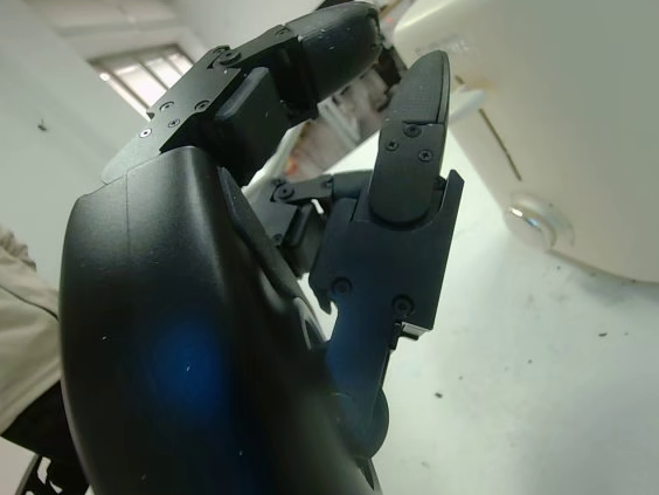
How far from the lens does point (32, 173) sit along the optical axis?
198.7cm

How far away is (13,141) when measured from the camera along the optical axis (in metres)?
1.963

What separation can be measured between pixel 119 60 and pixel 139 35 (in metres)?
0.358

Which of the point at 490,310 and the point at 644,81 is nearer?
the point at 644,81

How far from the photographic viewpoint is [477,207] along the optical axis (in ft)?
0.974

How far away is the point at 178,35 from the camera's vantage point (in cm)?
377.9

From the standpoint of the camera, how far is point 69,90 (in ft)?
7.633

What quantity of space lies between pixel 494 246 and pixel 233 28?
451.4 centimetres

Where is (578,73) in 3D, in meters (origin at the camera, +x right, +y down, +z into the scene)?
(0.076, -0.053, 0.105)

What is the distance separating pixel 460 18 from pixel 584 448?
0.166m

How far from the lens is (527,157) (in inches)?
5.78

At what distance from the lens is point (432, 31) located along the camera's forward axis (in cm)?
13.6

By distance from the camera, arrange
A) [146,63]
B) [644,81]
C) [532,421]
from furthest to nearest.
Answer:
[146,63], [532,421], [644,81]

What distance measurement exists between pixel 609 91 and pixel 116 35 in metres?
4.006

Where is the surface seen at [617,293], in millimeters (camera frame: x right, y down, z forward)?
(137, 22, 165)

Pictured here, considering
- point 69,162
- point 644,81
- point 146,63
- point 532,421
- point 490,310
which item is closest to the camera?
point 644,81

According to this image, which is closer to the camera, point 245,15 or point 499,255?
point 499,255

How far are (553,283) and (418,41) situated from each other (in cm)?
14.6

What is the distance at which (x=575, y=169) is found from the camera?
0.434ft

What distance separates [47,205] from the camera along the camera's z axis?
199.9 cm

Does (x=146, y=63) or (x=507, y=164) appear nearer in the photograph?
(x=507, y=164)

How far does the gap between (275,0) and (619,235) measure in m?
4.205

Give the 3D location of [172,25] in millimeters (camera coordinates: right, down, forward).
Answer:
(-1720, -2430, 3725)
